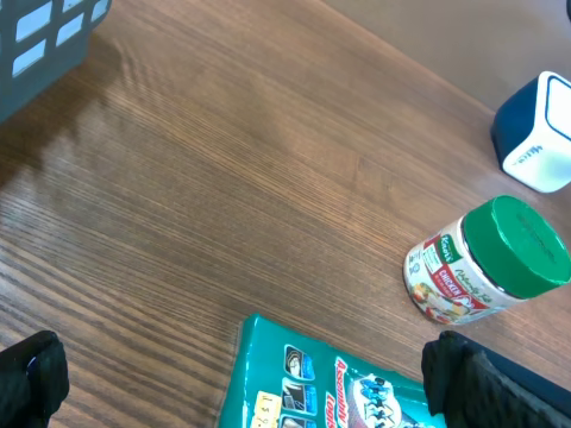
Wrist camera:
- With image x growing to the right, if the target is the green packet @ (303, 385) and the gripper is at the jar, is the error (target x minus gripper x) negative or positive?
= negative
- If you swept your gaze across the photo from one side edge to the other, which edge, right or left, should you start from to reach the jar as late as possible?
= left
